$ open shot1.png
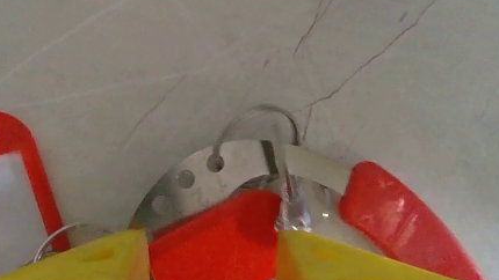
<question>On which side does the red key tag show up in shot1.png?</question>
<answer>left</answer>
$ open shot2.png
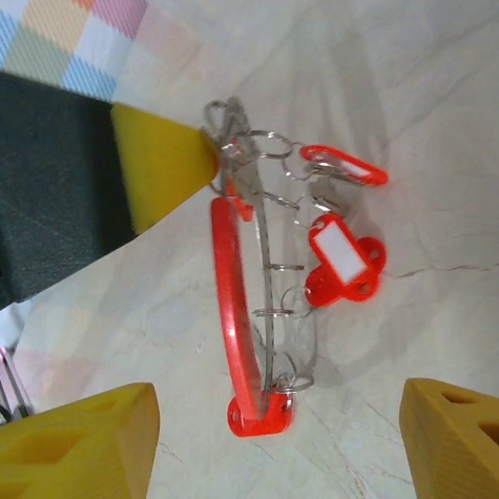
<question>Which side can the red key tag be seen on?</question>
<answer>right</answer>
